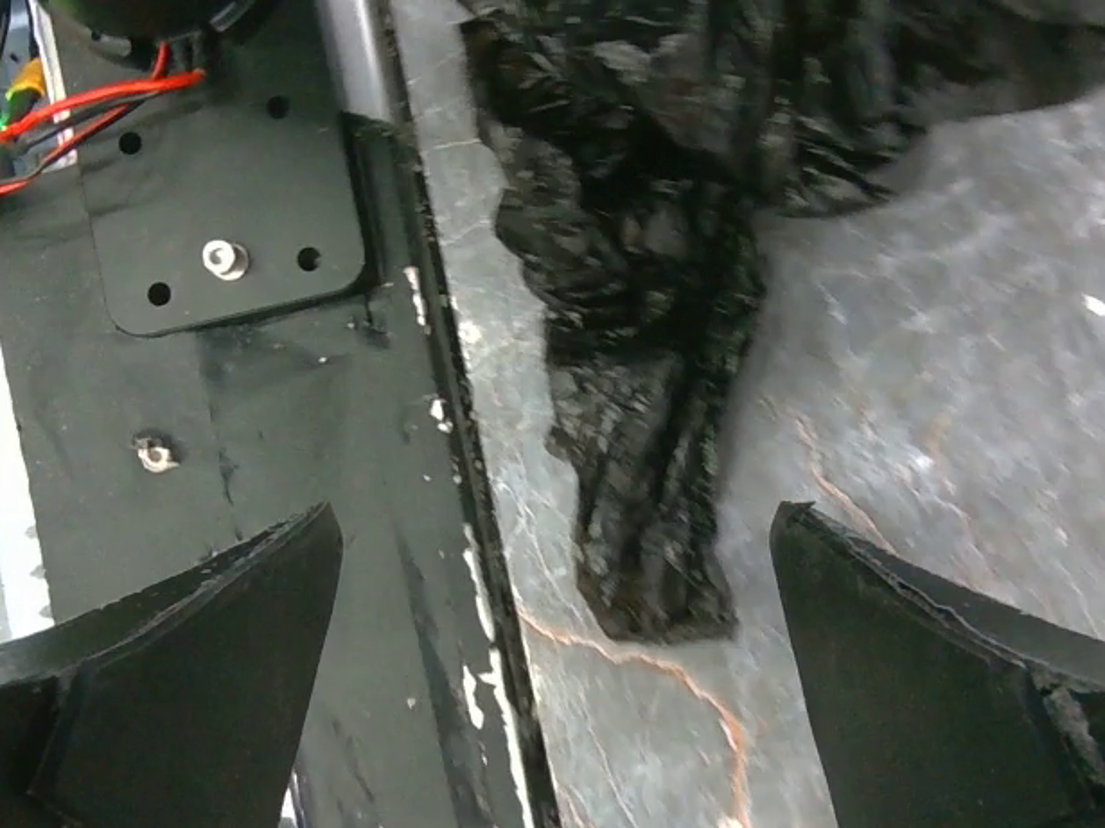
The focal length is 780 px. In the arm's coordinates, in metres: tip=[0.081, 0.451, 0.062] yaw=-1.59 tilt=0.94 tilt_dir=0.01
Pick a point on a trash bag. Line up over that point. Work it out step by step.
Trash bag: at (680, 115)
Spot straight below the gripper: (563, 508)
Gap right in the image: about 0.025 m
Gap up in the image: about 0.077 m
Image right, in the arm's axes = (cos(yaw), sin(yaw)) = (cos(-1.59), sin(-1.59)) = (-0.019, -1.000)
Image up, in the arm's axes = (-sin(yaw), cos(yaw)) = (1.000, -0.019)
Move = gap right * image right + gap up * image up = 0.025 * (-0.019, -1.000) + 0.077 * (1.000, -0.019) = (0.077, -0.026) m
Goal = tip + move = (0.081, 0.451) + (0.077, -0.026) = (0.158, 0.425) m
Length of the move = sqrt(0.077^2 + (-0.026)^2) = 0.081 m
Lined up to begin with (within 0.02 m)? 0.081 >= 0.02, so no
